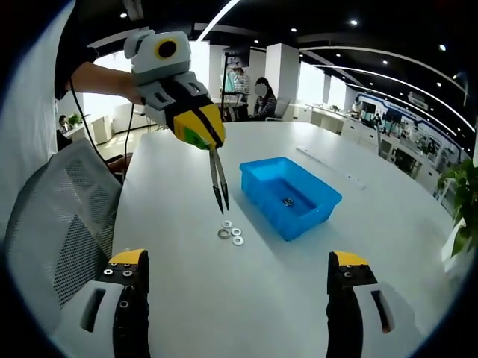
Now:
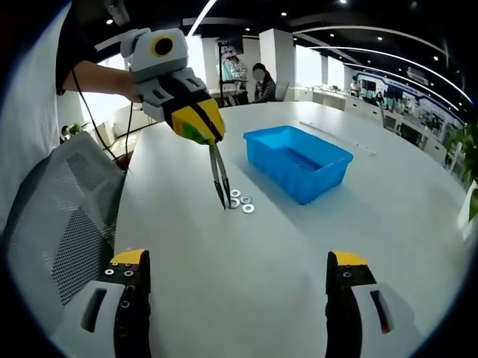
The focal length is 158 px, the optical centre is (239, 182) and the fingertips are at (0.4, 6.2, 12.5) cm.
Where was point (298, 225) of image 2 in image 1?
[283, 261]
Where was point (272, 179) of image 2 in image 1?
[262, 213]
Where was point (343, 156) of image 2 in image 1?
[332, 197]
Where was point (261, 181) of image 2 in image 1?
[252, 214]
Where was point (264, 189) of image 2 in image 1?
[254, 223]
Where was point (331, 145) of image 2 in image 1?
[322, 183]
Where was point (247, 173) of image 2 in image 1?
[240, 204]
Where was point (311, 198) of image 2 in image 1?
[296, 235]
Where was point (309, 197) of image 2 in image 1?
[295, 235]
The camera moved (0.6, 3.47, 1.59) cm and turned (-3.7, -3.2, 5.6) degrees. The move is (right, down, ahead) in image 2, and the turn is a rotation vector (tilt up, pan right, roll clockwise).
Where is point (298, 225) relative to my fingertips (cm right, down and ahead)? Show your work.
Match in image 1: (283, 261)
Lens distortion: too large to triangulate
Depth ≈ 17.5 cm
Right of the camera ≈ 7.0 cm
Down from the camera ≈ 5.2 cm
Offset = (right, down, depth) - fingertips = (7.0, 5.2, 17.5) - (0.4, 6.2, 12.5) = (6.6, -1.0, 5.0) cm
Between the fingers? no
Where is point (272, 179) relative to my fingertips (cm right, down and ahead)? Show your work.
Match in image 1: (262, 213)
Lens distortion: small
Without the rotation = (262, 213) rotated by (3.7, 3.2, -5.6) degrees = (273, 200)
Parallax in y = 200 - 179 = 21 px
Pixels from centre = 200 - 182 = 18 px
Depth = (focal length * move down - pixels from centre * move ahead) / parallax = (158 * 3.47 - 18 * 1.59) / 21 = (548.26 - 28.62) / 21 = 519.64 / 21 = 24.7 cm
Right of the camera = (x - centre x) * depth / focal length = (272 - 239) * 24.7 / 158 = 5.2 cm
Down from the camera = (y - centre y) * depth / focal length = (179 - 182) * 24.7 / 158 = -0.5 cm
Offset = (right, down, depth) - fingertips = (5.2, -0.5, 24.7) - (0.4, 6.2, 12.5) = (4.8, -6.7, 12.2) cm
Between the fingers? no
